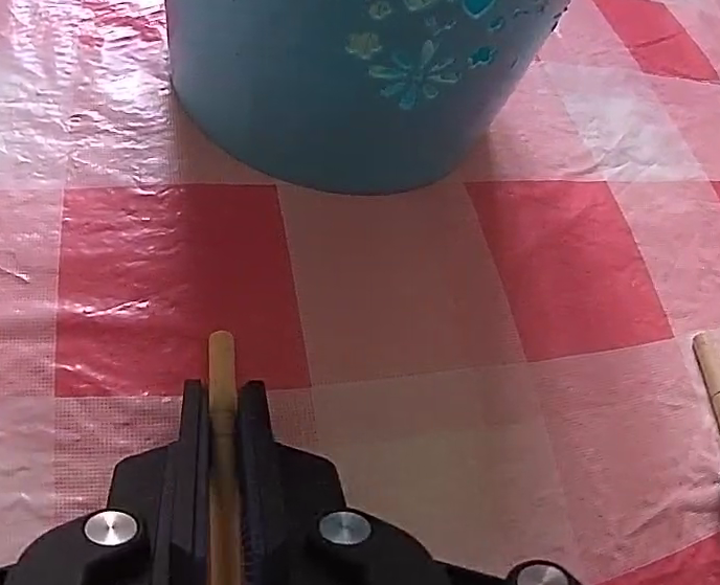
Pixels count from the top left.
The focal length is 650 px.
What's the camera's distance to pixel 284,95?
I'd estimate 14.1 centimeters.
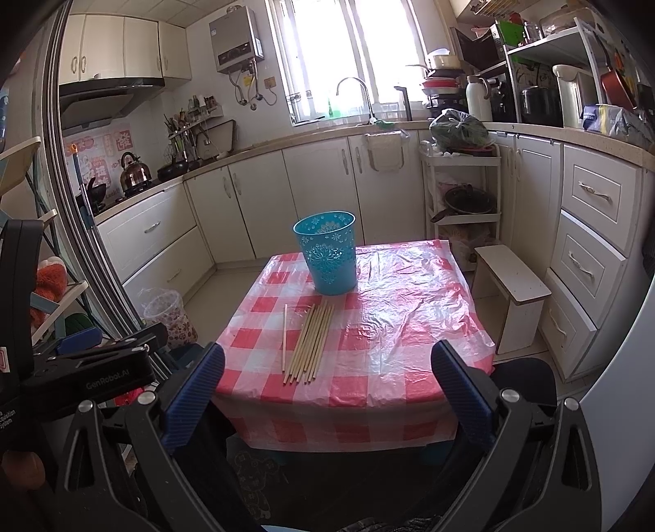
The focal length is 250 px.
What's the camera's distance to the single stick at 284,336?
I'd estimate 47.4 centimeters.
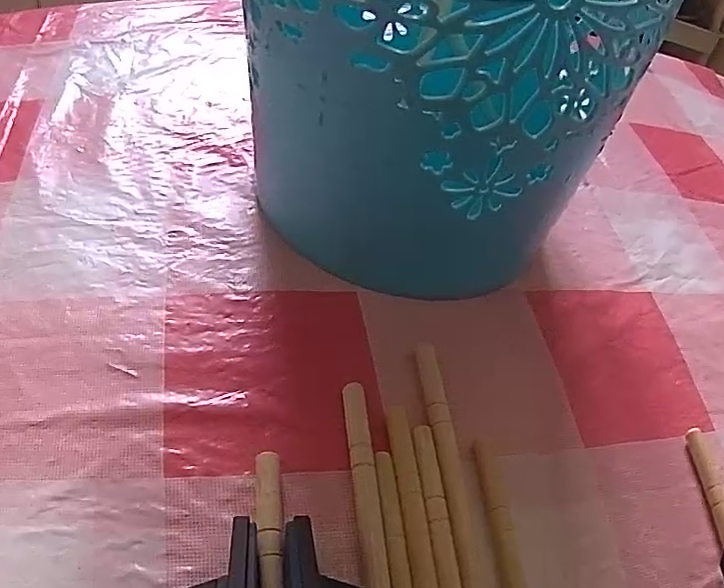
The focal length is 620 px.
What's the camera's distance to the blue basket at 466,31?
I'd estimate 11.5 centimeters.
